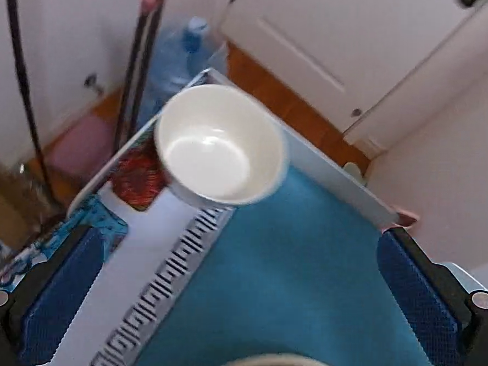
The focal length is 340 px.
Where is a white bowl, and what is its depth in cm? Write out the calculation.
Position in the image: (221, 148)
Edges: (159, 157), (282, 133)
Size in the image = √((282 − 159)² + (157 − 133)²) = 125 px
Physical size ≈ 11.7 cm
Depth = focal length × physical size ÷ size in the image = 340 × 11.7 ÷ 125 = 31.8 cm
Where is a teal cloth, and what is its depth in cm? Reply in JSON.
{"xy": [288, 279], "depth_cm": 32.3}
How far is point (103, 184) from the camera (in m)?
0.288
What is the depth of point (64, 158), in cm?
98.9
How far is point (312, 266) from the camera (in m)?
0.340
